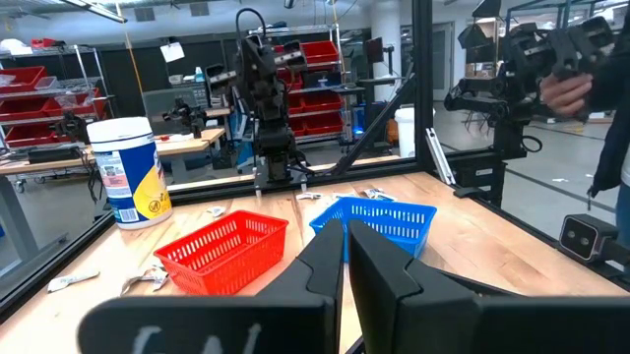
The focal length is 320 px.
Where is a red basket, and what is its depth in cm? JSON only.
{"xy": [228, 239], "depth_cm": 49.7}
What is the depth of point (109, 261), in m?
0.535
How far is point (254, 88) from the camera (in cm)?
59.0
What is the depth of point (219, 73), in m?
0.569
